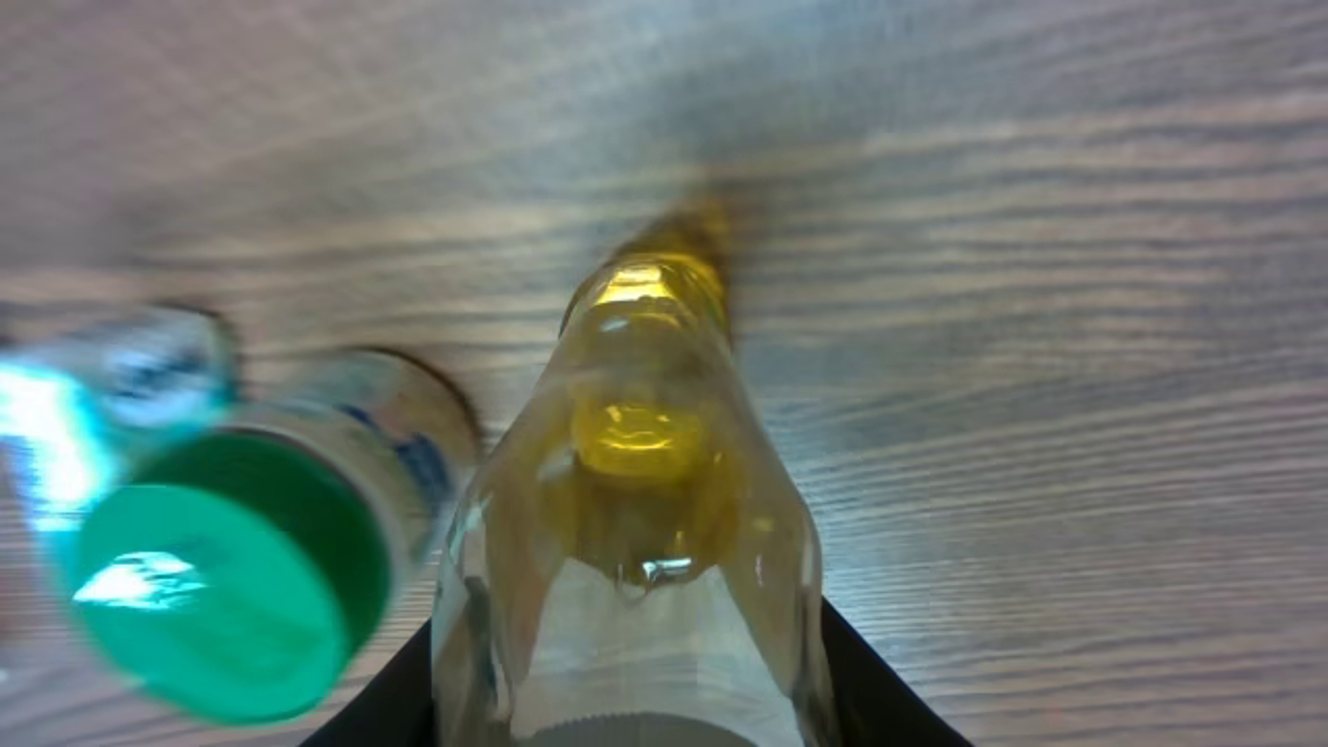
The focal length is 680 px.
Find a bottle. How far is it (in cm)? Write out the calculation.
Location: (256, 542)
Edge pixels: (176, 447), (388, 607)
Size in the image = √((388 − 176)² + (607 − 447)²) = 266 px
True size ≈ 5.8 cm
Depth = focal length × true size / size in the image = 680 × 5.8 / 266 = 14.8 cm
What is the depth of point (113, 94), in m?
0.19
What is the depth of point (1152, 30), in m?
0.16
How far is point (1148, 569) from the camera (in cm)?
20.5
